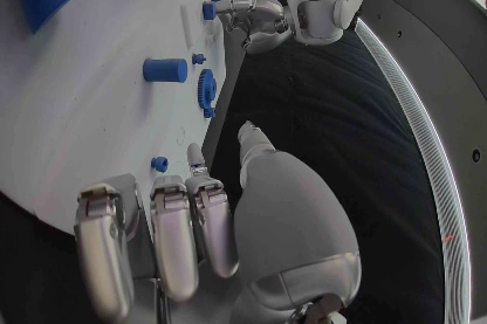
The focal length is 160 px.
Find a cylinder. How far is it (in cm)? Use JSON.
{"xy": [164, 70], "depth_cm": 11.1}
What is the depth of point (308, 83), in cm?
110.2
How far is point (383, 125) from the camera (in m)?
0.986
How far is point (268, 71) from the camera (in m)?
1.128
